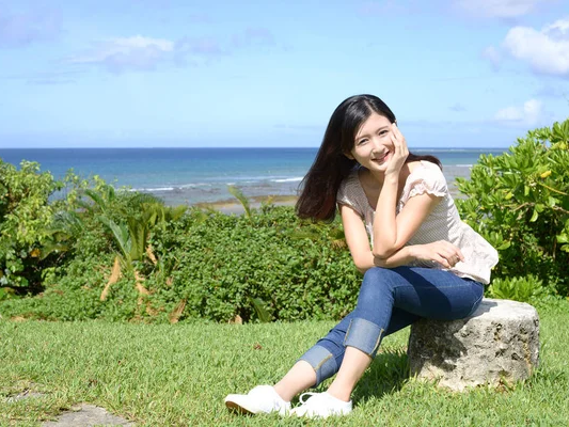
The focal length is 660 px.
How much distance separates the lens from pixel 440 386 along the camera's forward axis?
12.8 feet

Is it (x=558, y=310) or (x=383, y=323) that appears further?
(x=558, y=310)

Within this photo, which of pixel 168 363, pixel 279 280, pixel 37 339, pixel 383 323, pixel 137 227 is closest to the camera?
pixel 383 323

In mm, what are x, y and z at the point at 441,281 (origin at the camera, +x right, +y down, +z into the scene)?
(891, 385, 3731)

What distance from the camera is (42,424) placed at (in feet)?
11.2

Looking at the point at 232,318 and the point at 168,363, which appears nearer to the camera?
the point at 168,363

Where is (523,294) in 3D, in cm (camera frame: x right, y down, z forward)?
(260, 88, 712)

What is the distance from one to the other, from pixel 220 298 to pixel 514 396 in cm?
407

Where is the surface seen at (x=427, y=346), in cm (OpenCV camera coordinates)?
(87, 80, 398)

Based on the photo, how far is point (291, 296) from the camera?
720 centimetres

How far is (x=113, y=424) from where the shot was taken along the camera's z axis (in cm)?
340

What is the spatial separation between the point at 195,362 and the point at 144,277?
401 centimetres

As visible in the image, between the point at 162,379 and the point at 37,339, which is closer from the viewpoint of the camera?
the point at 162,379

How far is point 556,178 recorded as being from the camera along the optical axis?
280 inches

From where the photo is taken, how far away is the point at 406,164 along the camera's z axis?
12.6ft

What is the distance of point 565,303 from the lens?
729 cm

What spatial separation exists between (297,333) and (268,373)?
4.88 ft

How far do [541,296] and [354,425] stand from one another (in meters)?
4.72

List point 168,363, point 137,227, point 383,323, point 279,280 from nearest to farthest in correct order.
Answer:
point 383,323 → point 168,363 → point 279,280 → point 137,227

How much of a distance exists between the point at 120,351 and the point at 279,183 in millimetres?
38590

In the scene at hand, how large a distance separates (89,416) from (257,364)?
4.34 ft

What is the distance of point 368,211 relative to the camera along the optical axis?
4018mm

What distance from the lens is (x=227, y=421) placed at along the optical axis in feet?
11.2
